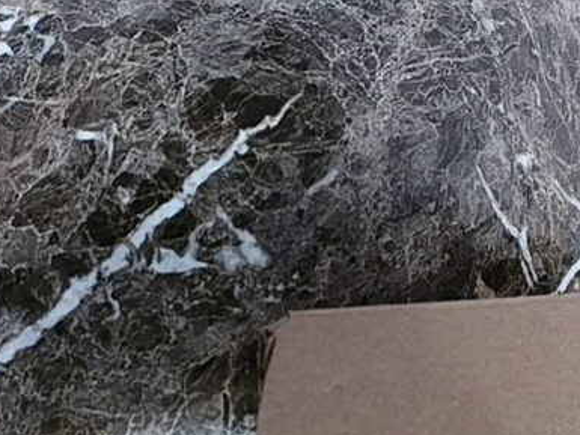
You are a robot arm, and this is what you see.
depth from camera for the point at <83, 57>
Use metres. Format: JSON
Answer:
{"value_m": 0.178}
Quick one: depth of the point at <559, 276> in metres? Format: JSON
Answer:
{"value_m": 0.257}
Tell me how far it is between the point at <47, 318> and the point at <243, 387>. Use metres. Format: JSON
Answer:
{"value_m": 0.074}
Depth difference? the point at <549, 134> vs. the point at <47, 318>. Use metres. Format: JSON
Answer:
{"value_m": 0.115}
